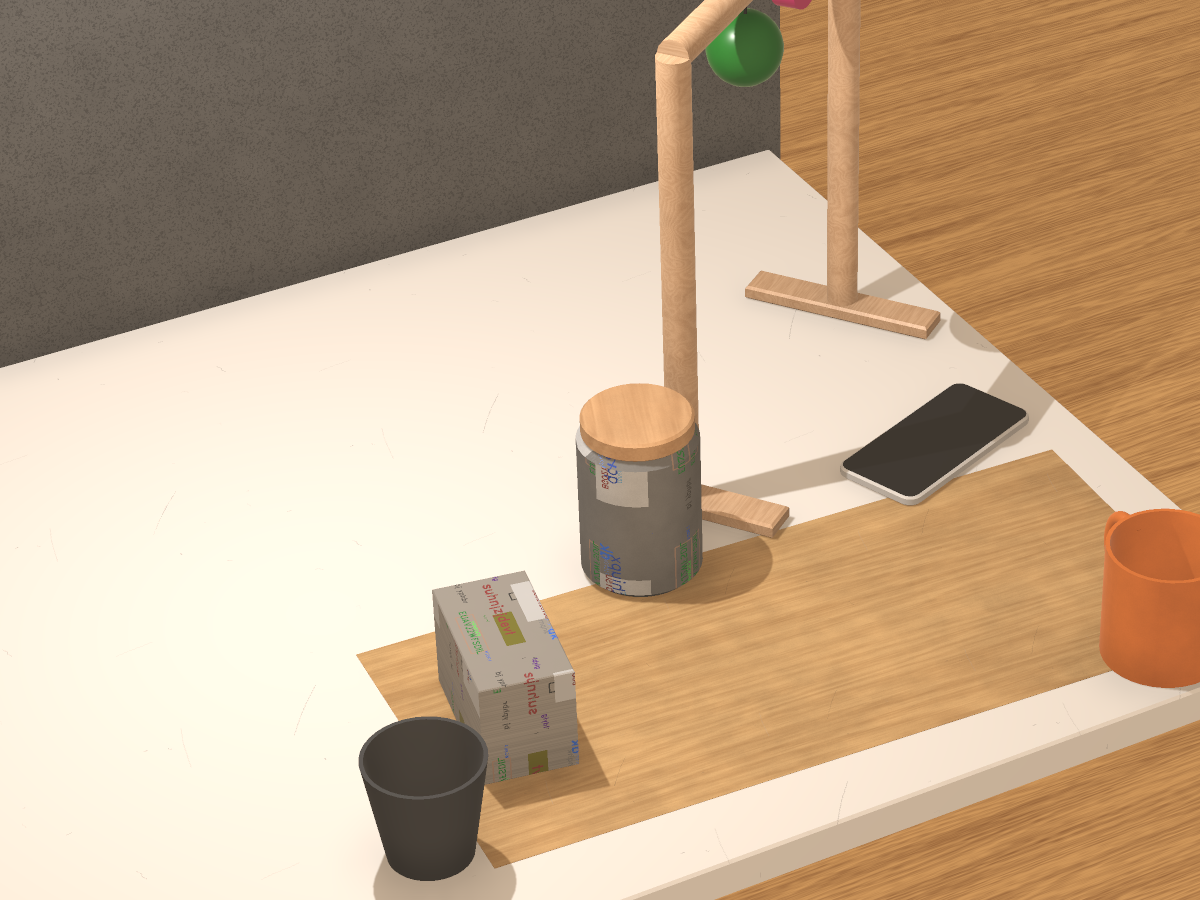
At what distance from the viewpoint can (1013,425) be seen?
2645mm

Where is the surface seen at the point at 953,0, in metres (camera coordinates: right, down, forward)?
(0.509, -0.648, 4.960)

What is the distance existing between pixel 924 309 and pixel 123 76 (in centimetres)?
66.5

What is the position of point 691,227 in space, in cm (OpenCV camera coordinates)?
(6.5, -15.8, 244.4)

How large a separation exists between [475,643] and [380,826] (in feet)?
0.512

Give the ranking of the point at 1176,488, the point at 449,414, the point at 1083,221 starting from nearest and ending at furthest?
the point at 449,414 < the point at 1176,488 < the point at 1083,221

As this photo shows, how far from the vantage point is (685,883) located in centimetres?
224.3

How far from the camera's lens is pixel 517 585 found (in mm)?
2375

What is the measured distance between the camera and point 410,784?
7.465ft

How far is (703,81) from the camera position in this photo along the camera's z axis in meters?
2.959

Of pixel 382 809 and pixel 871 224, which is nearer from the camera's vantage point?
pixel 382 809

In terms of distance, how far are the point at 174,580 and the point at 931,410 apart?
1.966ft

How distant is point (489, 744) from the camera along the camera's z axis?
230.6cm

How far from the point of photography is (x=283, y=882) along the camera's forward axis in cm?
225.0

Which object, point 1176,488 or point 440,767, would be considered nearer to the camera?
point 440,767

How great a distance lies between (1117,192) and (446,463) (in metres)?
2.043

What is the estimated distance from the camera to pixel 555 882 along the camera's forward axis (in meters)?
2.241
